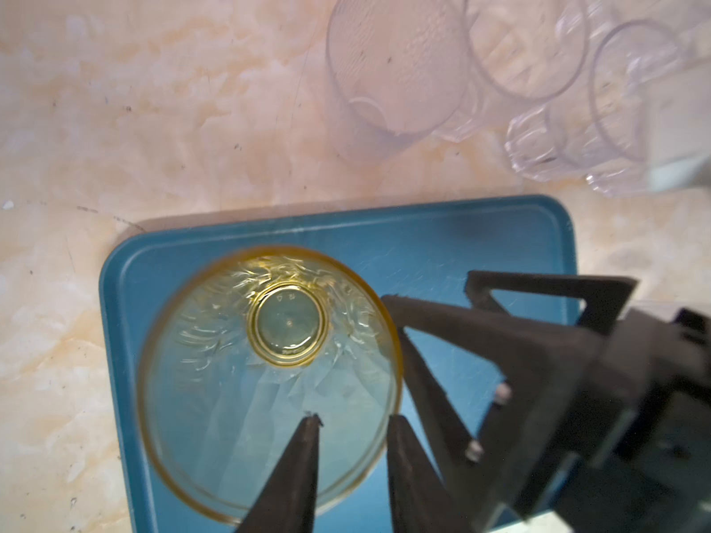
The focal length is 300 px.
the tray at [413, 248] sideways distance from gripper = 53 mm right
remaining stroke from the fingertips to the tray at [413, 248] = 170 mm
